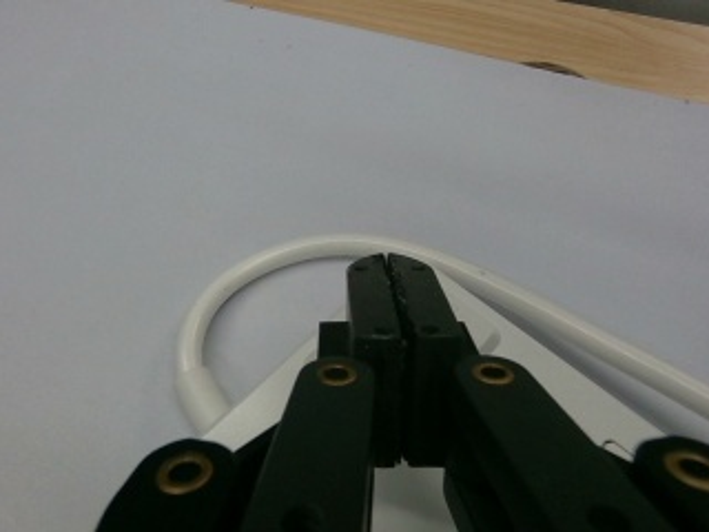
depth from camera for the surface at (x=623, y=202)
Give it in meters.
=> About 0.166 m
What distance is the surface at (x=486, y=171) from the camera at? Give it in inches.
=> About 6.9 in
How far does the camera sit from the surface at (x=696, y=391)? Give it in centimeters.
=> About 11.7 cm
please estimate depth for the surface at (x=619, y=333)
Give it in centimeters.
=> About 13.9 cm
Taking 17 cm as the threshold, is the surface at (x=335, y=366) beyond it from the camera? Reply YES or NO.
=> NO
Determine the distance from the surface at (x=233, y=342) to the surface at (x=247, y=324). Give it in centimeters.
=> About 0.7 cm
